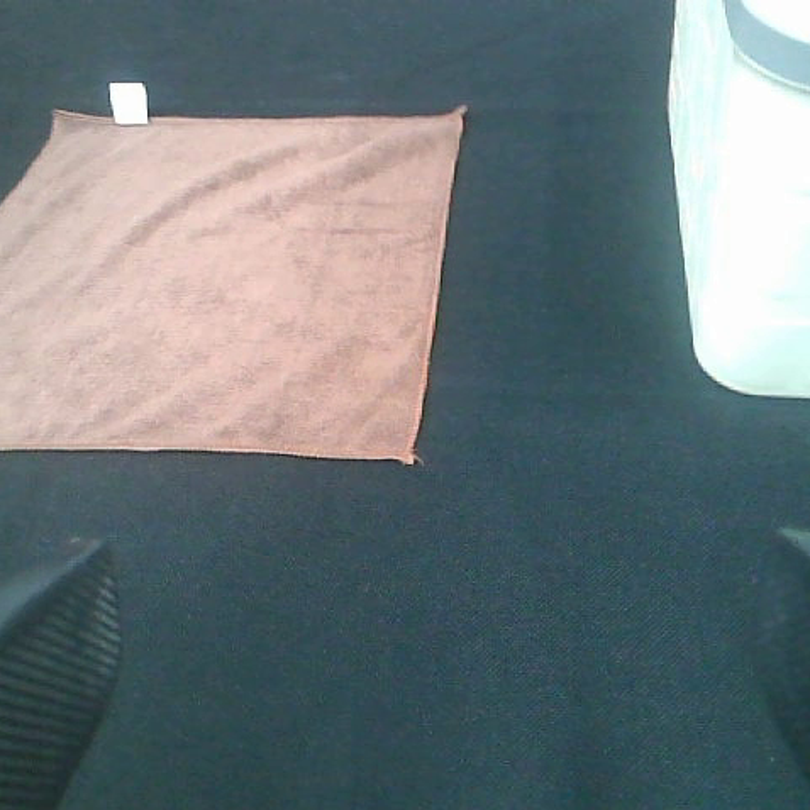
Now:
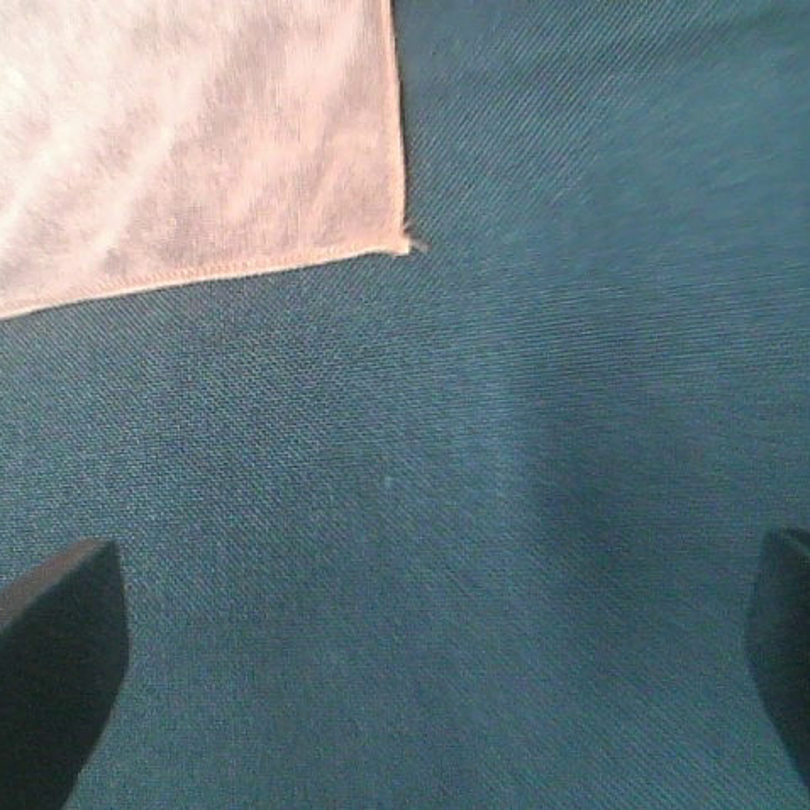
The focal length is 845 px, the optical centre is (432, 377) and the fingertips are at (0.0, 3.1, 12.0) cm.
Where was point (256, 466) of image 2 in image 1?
[281, 566]
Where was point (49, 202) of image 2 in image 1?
[195, 395]
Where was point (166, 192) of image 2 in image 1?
[274, 404]
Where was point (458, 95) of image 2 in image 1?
[458, 395]
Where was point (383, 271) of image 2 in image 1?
[395, 470]
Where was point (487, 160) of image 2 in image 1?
[468, 428]
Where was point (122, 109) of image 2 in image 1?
[259, 359]
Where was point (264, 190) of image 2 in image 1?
[333, 415]
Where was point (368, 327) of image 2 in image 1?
[376, 499]
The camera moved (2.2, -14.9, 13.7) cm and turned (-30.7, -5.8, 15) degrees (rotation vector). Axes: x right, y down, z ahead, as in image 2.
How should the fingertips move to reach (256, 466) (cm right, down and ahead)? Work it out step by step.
Same point in image 1: (281, 566)
Lens distortion: small
With the camera's turn undone = (281, 566) rotated by (30.7, 5.8, -15) degrees = (361, 129)
Shift in y = 129 - 466 = -337 px
Pixels from centre = 129 - 377 = -248 px
Depth = (focal length * move down - pixels from centre * move ahead) / shift = (845 * (-14.9) - (-248) * 13.7) / (-337) = (-12590.5 - (-3397.6)) / (-337) = -9192.9 / (-337) = 27.3 cm
Right of the camera = (x - centre x) * depth / focal length = (256 - 432) * 27.3 / 845 = -5.7 cm
Down from the camera = (y - centre y) * depth / focal length = (466 - 377) * 27.3 / 845 = 2.9 cm
Offset = (right, down, depth) - fingertips = (-5.7, 2.9, 27.3) - (0.0, 3.1, 12.0) = (-5.7, -0.2, 15.3) cm
Between the fingers? no
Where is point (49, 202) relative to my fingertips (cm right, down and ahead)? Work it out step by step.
Same point in image 1: (195, 395)
Lens distortion: small
With the camera's turn undone = (195, 395) rotated by (30.7, 5.8, -15) degrees = (213, -28)
Shift in y = -28 - 202 = -230 px
Pixels from centre = -28 - 377 = -405 px
Depth = (focal length * move down - pixels from centre * move ahead) / shift = (845 * (-14.9) - (-405) * 13.7) / (-230) = (-12590.5 - (-5548.5)) / (-230) = -7042 / (-230) = 30.6 cm
Right of the camera ≈ -13.7 cm
Down from the camera ≈ -6.3 cm
Offset = (right, down, depth) - fingertips = (-13.7, -6.3, 30.6) - (0.0, 3.1, 12.0) = (-13.7, -9.4, 18.6) cm
Between the fingers? no
